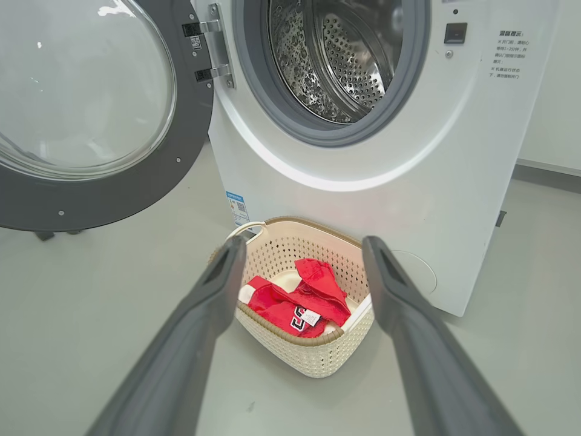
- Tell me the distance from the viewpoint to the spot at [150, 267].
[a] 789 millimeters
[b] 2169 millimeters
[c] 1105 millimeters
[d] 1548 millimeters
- a
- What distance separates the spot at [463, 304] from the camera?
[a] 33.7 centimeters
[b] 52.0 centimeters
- b
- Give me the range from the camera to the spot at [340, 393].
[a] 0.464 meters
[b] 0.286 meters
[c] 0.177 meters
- a
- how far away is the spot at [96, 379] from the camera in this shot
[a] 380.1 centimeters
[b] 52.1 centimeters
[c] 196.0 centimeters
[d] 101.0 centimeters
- b
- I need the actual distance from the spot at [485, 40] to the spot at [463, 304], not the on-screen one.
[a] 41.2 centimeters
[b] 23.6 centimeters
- a
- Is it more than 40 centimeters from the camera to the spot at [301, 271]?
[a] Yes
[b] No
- a
